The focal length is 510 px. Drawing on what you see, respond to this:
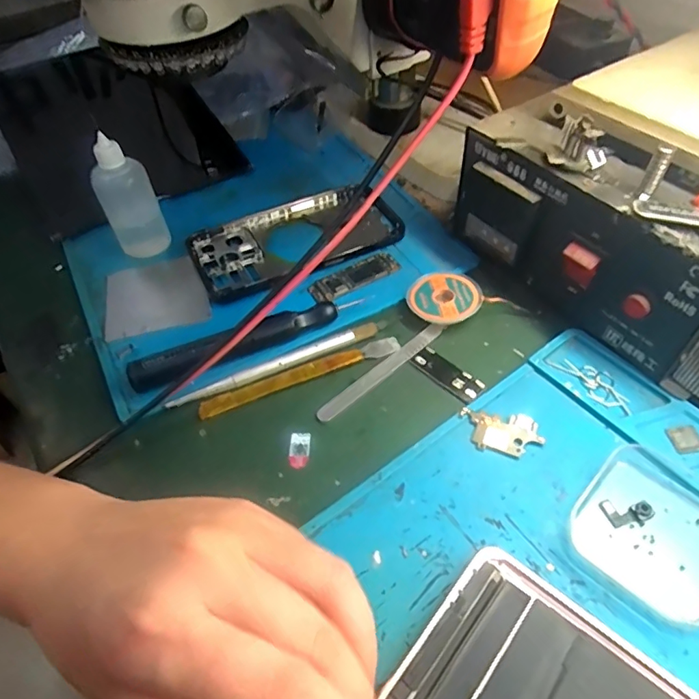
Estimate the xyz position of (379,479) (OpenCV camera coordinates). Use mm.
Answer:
(15, 64, 249)

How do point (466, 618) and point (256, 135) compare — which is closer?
point (466, 618)

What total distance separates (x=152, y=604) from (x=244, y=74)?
49.9 centimetres

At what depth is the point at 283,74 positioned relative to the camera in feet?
1.669

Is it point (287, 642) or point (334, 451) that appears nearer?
point (287, 642)

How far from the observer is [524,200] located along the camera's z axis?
0.281m

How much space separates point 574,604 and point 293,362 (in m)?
0.181

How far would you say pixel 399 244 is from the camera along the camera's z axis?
1.174 feet

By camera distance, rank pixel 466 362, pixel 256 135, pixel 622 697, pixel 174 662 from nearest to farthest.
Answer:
pixel 174 662, pixel 622 697, pixel 466 362, pixel 256 135

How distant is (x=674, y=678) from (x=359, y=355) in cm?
19.9

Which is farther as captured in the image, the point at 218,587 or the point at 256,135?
the point at 256,135

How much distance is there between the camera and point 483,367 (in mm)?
293

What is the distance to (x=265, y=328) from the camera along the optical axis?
0.297 meters

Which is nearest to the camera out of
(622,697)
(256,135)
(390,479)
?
(622,697)

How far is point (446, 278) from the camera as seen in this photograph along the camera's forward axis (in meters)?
0.326

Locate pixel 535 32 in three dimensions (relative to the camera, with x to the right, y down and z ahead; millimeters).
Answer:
(80, -136, 217)

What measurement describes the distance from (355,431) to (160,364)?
0.116 meters

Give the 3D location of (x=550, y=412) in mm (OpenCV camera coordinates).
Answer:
(107, 33, 268)

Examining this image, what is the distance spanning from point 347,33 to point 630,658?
36.7 centimetres

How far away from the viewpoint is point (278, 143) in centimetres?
45.1

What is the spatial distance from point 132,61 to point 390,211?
187 millimetres

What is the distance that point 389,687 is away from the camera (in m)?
0.189

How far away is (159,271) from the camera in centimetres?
35.5
